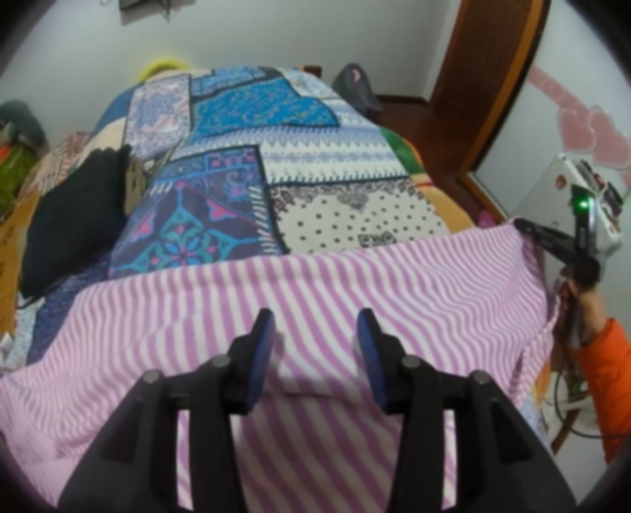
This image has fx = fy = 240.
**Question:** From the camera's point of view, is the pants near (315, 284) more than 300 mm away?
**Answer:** nope

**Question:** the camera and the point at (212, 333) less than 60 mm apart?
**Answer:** nope

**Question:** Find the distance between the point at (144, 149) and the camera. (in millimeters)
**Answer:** approx. 364 mm

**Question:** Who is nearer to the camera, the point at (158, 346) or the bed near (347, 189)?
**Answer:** the point at (158, 346)

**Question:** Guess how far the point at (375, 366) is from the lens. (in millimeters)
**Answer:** approx. 80 mm

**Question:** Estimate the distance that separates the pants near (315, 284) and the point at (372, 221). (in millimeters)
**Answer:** approx. 142 mm

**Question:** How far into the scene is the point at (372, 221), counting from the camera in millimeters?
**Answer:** approx. 292 mm

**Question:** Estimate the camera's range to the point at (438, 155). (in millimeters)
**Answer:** approx. 1328 mm

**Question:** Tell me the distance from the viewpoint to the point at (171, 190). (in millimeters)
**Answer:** approx. 243 mm

